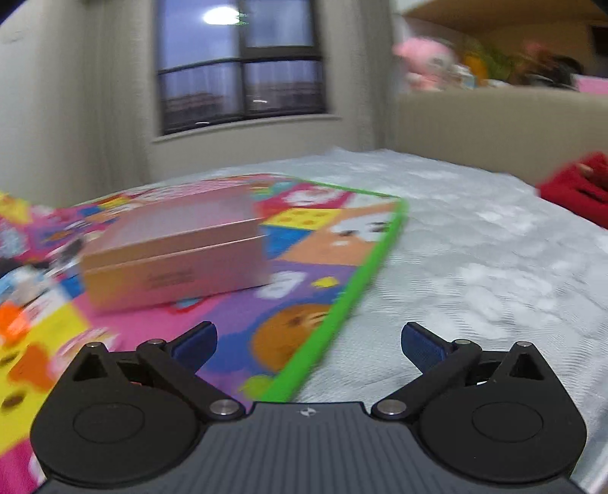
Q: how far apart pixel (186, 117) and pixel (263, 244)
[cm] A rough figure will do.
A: About 223cm.
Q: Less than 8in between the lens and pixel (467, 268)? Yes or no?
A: no
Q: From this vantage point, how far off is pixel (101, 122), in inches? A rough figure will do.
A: Around 63in.
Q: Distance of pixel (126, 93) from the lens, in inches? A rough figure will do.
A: Depth: 62in.
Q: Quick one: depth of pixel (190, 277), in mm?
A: Close to 248mm.
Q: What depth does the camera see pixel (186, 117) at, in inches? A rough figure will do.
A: Estimated at 76in.
